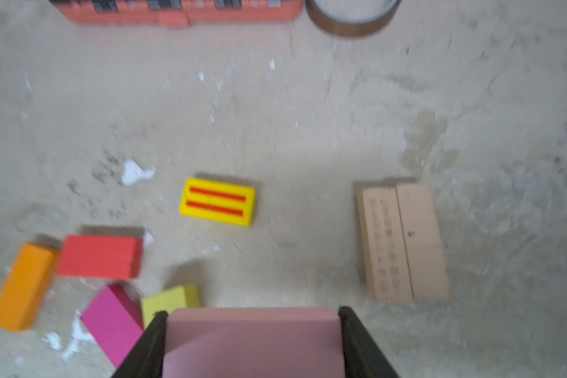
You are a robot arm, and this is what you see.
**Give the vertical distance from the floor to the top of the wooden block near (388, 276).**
1.6cm

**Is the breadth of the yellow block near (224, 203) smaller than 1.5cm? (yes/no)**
No

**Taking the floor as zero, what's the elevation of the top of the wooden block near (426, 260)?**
1.6cm

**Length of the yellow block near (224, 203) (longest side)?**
5.8cm

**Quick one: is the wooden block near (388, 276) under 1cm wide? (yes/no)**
No

